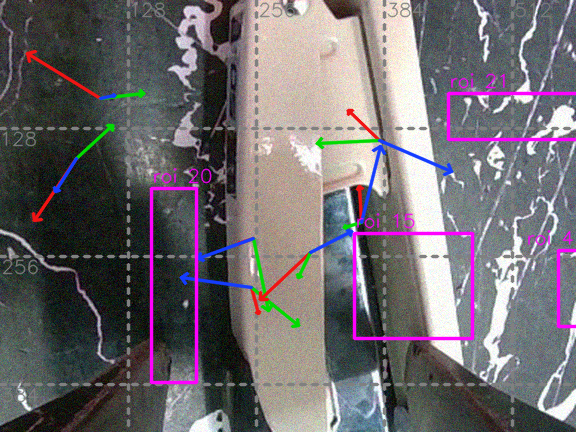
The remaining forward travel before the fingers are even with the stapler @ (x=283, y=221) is 0.7 cm.
